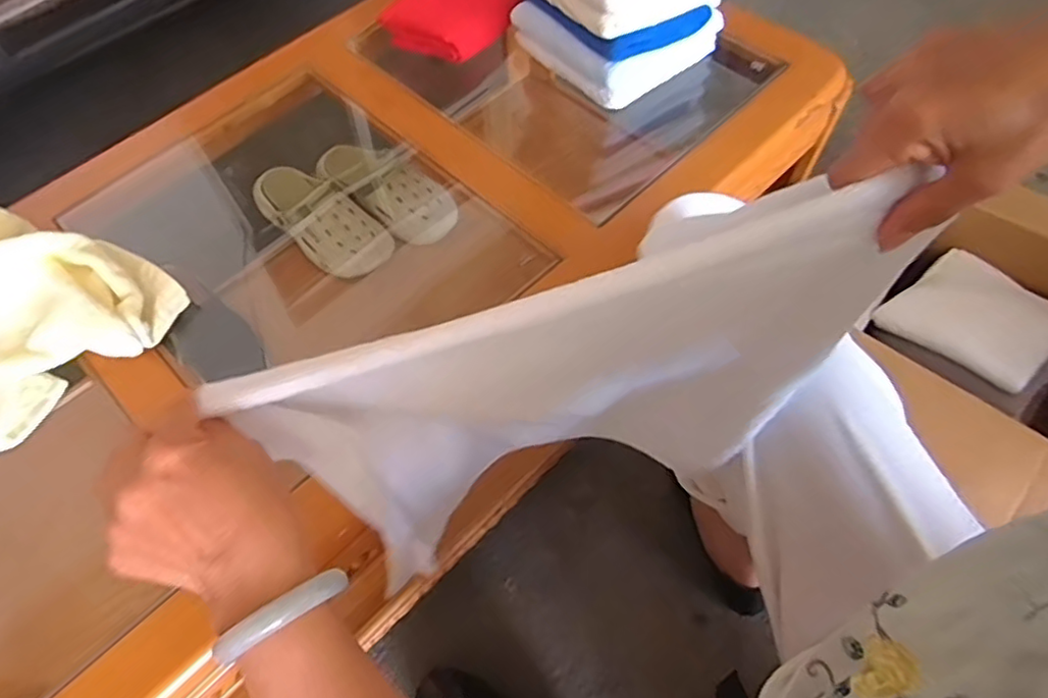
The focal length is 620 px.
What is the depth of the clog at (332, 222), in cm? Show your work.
Edge pixels: (265, 171), (378, 267)
Physical size ≈ 23.9 cm
Size in pixels = sqrt((378 - 265)^2 + (267 - 171)^2) = 148 px
Distance = focal length * physical size / size in pixels = 620 * 23.9 / 148 = 100.1 cm
